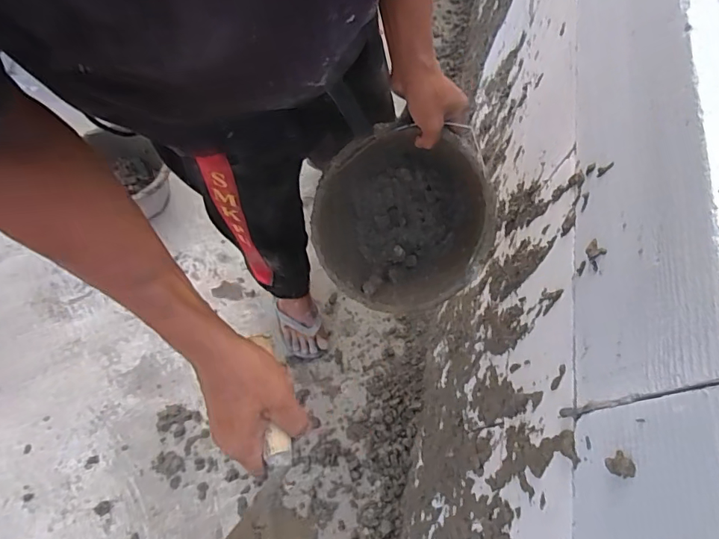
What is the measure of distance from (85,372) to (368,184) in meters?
0.976

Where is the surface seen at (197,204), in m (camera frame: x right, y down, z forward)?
(-0.440, -0.185, 1.376)

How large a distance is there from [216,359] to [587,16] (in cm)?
62.2

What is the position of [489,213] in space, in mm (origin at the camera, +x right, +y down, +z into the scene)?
(172, -73, 603)

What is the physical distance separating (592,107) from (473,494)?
561 millimetres

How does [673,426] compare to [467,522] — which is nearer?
[673,426]

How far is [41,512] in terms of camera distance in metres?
1.189

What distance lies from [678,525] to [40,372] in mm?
1423

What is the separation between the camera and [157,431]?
1244 millimetres

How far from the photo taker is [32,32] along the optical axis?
0.752 feet

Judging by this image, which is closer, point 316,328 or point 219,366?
point 219,366

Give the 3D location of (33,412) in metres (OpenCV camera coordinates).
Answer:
(-0.773, 0.339, 1.270)

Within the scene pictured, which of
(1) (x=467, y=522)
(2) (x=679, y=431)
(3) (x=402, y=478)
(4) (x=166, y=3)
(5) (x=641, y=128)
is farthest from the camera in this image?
(3) (x=402, y=478)

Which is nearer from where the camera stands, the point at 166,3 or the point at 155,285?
the point at 166,3

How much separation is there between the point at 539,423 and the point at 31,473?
1208 millimetres

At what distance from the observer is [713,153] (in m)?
0.301

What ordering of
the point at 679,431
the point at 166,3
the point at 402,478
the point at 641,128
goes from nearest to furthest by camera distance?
1. the point at 166,3
2. the point at 679,431
3. the point at 641,128
4. the point at 402,478

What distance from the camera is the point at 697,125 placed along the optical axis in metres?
0.317

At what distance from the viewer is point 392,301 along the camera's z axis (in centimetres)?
68.0

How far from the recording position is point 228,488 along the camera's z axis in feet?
3.968

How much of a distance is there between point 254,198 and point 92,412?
34.50 inches

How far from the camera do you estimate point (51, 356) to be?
52.07 inches

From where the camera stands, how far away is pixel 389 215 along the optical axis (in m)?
0.747
